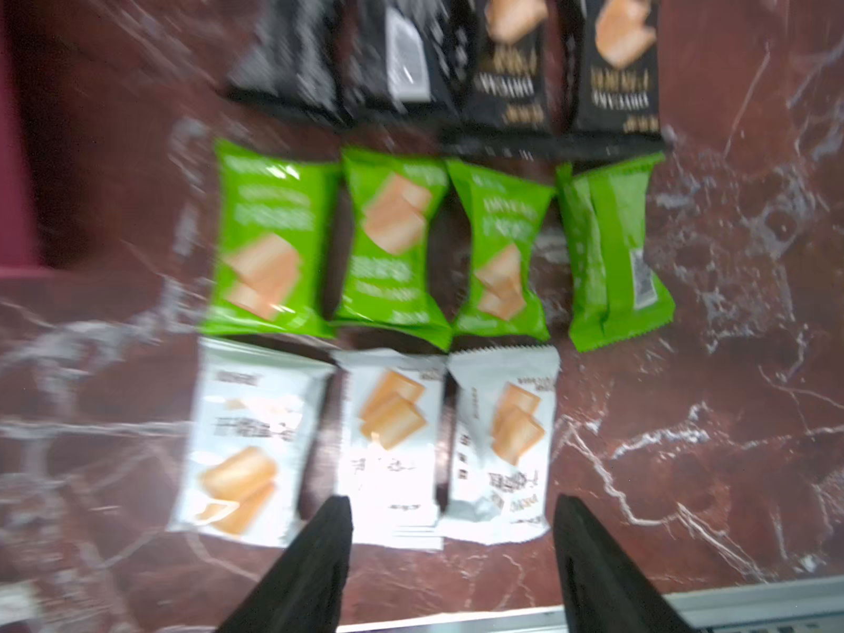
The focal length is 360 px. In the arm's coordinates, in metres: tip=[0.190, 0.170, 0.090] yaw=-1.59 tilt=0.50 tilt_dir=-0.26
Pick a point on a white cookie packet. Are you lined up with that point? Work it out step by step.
White cookie packet: pixel (394, 383)
Spot straight below the gripper: (434, 435)
Error right in the picture ≈ -0.018 m
Error up in the picture ≈ 0.023 m
Picture right, in the arm's axes = (cos(yaw), sin(yaw)) = (cos(-1.59), sin(-1.59)) = (-0.019, -1.000)
Picture up, in the arm's axes = (-sin(yaw), cos(yaw)) = (1.000, -0.019)
Move = error right × picture right + error up × picture up = -0.018 × (-0.019, -1.000) + 0.023 × (1.000, -0.019) = (0.023, 0.018) m
Goal = tip + move = (0.190, 0.170) + (0.023, 0.018) = (0.213, 0.188) m
Length of the move = √(0.023² + 0.018²) = 0.029 m
Lined up (within 0.02 m)? 0.029 ≥ 0.02, so no
